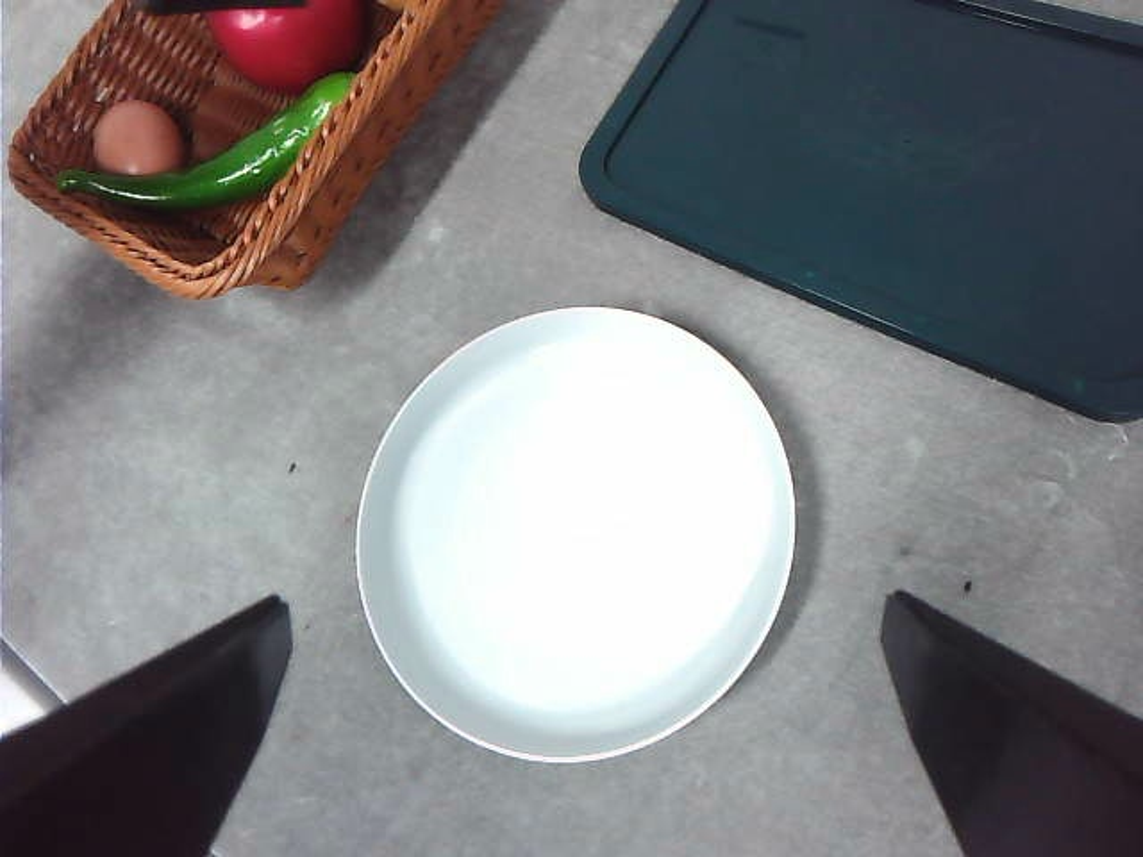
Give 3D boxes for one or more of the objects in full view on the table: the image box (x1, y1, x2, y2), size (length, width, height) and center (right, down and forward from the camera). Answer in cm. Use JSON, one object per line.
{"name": "white plate", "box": [357, 309, 795, 761], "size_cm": [18.0, 17.9, 1.6], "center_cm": [-0.2, 3.9, 33.7]}

